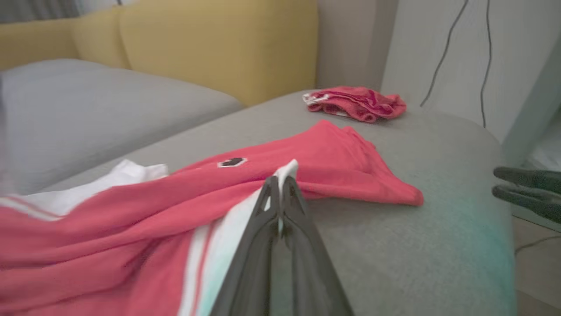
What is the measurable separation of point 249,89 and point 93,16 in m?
1.52

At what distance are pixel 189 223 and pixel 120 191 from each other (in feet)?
0.21

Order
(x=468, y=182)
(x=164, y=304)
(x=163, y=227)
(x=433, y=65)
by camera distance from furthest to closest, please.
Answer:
(x=433, y=65), (x=468, y=182), (x=163, y=227), (x=164, y=304)

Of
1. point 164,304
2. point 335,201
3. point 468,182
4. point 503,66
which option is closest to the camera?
point 164,304

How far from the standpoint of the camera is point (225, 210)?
160mm

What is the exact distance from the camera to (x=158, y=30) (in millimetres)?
913

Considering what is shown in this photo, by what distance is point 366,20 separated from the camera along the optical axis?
2.235 ft

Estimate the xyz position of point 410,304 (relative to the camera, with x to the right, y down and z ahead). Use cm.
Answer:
(9.4, 10.0, 15.1)

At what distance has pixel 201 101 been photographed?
0.61 meters

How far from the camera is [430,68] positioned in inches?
32.21

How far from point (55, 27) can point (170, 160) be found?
2573 mm

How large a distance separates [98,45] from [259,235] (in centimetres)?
208.7

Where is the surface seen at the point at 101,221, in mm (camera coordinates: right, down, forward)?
(-138, 42, 160)

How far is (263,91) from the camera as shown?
69.5 centimetres

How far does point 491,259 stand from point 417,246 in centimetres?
7.4

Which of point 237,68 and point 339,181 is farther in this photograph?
point 237,68

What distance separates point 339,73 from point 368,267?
79.1 centimetres

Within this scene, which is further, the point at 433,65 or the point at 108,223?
the point at 433,65

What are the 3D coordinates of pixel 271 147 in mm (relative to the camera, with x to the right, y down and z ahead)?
(-12, -26, 277)

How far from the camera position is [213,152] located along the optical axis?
11.74 inches

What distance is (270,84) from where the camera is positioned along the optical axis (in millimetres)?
684

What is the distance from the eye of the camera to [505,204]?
0.808 ft

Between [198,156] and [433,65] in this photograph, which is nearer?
[198,156]
